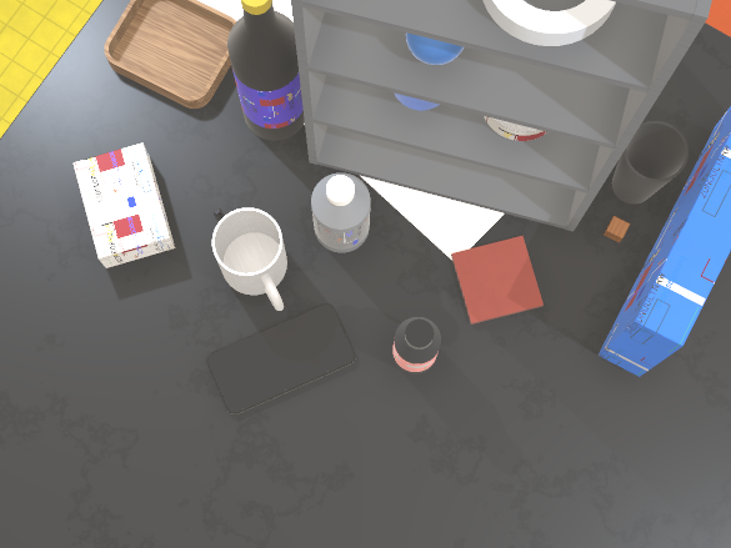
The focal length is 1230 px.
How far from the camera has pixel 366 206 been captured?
1327mm

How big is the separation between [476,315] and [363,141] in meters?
0.24

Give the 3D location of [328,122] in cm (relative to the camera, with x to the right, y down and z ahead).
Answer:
(-4.0, -15.9, 130.2)

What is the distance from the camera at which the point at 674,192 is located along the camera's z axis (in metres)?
1.44

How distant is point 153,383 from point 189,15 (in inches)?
17.61

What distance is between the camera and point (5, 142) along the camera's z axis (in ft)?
4.75

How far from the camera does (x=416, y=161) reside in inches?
56.53

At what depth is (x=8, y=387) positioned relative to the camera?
1.38 m

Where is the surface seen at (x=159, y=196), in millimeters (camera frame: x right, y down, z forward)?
(-236, -89, 1408)

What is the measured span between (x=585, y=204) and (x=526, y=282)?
125 mm

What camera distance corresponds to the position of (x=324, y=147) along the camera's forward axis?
1439 millimetres

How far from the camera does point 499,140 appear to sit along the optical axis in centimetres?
129.9

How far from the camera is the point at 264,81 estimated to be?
1.28m

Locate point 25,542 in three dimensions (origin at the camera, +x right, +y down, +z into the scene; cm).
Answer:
(-37.4, 29.5, 133.8)

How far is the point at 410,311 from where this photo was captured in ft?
4.61

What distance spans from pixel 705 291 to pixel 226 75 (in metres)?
0.61
